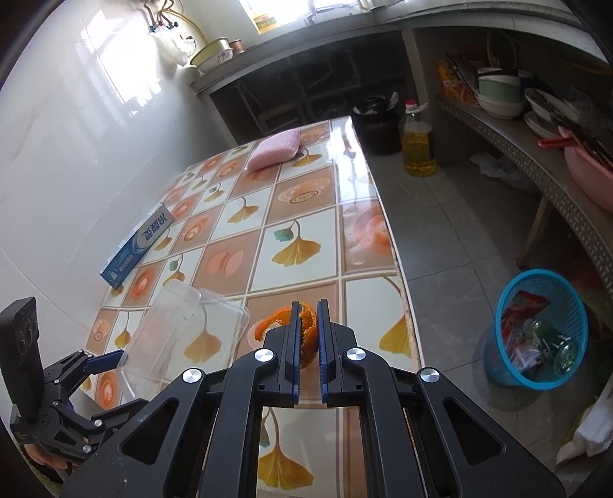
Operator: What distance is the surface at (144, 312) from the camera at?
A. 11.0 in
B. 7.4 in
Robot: A.
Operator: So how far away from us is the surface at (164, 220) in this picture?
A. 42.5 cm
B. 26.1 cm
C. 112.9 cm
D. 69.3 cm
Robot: A.
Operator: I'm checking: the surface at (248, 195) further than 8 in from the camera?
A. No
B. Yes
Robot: B.
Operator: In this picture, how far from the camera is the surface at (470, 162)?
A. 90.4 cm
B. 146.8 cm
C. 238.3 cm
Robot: A.
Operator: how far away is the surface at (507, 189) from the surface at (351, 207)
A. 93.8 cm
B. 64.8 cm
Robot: A.
